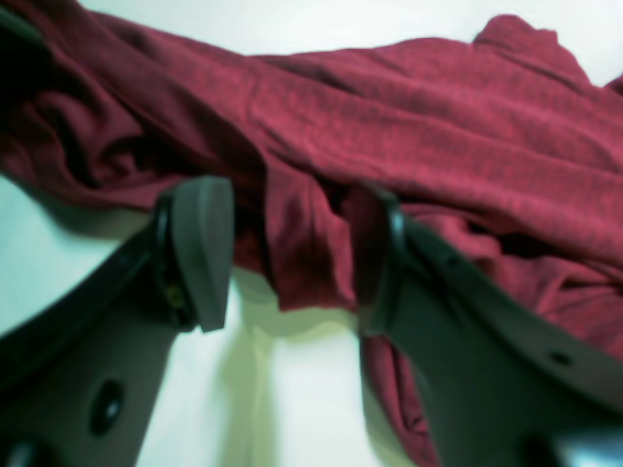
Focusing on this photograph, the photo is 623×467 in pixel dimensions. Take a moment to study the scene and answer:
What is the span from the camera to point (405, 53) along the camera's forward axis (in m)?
0.17

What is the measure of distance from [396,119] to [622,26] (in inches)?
8.50

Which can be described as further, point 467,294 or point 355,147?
point 355,147

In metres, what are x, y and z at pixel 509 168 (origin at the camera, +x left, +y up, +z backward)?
(-0.083, 0.028, -0.158)

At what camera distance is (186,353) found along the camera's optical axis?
0.15 meters

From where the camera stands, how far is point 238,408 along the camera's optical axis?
15.0 cm

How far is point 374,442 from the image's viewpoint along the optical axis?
16.0 centimetres

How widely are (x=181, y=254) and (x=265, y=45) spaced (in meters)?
0.14

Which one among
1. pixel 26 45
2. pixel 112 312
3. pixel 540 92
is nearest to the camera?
pixel 112 312

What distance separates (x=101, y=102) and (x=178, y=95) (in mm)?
29

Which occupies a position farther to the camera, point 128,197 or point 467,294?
point 128,197

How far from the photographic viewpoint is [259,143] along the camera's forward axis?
5.36 inches

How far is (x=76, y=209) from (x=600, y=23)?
329 millimetres

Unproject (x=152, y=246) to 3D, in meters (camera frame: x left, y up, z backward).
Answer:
(0.036, -0.003, -0.080)

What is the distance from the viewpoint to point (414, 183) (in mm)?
145

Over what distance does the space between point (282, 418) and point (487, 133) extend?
0.15m

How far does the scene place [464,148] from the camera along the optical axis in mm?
154

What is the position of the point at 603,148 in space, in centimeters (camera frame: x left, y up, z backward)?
(-13.2, 3.9, -17.1)

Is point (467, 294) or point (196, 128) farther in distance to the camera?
point (196, 128)

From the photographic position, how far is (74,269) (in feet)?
0.48

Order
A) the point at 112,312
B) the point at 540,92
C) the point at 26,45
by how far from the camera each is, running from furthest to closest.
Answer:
the point at 540,92
the point at 26,45
the point at 112,312

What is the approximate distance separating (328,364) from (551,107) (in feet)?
0.53

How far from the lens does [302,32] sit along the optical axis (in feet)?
0.62
